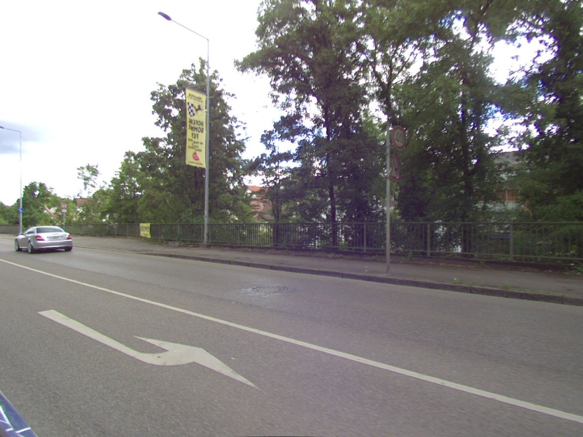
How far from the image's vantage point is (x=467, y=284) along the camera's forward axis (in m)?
7.45

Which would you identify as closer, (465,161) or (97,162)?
(465,161)

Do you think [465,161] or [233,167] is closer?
[465,161]

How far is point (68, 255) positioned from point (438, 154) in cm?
1590

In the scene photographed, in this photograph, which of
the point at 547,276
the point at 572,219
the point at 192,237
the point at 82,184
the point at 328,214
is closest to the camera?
the point at 547,276

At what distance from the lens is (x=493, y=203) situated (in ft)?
37.0

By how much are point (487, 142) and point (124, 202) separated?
1114 inches

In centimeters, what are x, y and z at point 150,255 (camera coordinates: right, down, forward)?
(-608, 154, 1547)

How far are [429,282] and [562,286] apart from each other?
7.78ft

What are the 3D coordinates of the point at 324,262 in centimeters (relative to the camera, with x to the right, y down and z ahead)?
(101, 133, 1127)

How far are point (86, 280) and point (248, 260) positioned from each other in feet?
15.7

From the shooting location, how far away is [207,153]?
20.2m

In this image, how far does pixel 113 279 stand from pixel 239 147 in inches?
472

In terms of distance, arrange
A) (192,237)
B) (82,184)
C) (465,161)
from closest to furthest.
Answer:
(465,161) → (192,237) → (82,184)

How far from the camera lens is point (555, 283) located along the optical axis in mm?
7429

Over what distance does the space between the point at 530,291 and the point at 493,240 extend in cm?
494

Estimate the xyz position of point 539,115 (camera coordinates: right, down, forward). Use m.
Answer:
(5.33, -2.15, 7.96)

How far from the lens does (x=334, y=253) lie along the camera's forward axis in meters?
13.0

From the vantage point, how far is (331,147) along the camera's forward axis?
42.1 ft

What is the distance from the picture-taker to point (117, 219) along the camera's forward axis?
31.9 m

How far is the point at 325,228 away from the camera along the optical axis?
13657 mm

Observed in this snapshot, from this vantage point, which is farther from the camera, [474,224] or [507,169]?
[507,169]

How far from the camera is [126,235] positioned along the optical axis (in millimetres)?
29300
